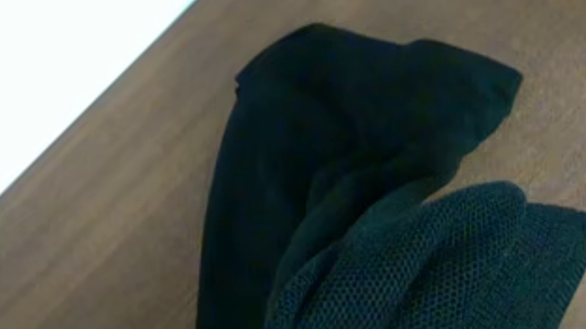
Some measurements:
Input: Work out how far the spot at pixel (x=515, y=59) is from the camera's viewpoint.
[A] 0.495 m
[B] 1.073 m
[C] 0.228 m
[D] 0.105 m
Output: A
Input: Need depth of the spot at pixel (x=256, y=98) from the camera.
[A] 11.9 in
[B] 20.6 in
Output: B
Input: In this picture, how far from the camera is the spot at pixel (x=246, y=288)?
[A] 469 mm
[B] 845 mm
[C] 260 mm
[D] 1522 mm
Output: A
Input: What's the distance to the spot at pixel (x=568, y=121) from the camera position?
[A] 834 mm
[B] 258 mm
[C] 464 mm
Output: C
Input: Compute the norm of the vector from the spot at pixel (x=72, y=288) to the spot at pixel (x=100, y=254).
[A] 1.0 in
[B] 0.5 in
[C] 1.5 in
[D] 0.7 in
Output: C
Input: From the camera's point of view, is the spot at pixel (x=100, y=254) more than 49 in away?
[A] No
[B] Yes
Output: A
